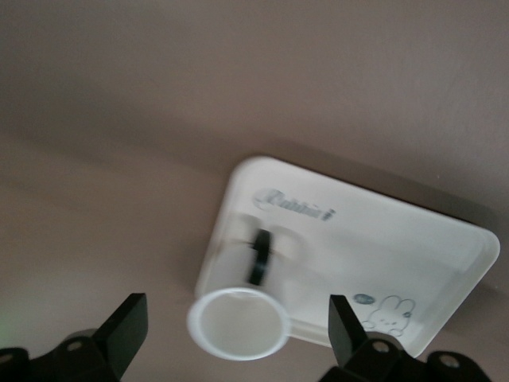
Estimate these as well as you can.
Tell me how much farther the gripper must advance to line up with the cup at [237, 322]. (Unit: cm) 16.8 cm
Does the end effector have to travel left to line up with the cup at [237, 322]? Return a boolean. true
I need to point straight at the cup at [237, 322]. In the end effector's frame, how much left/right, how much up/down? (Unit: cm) left by 1.2 cm; down by 9.5 cm
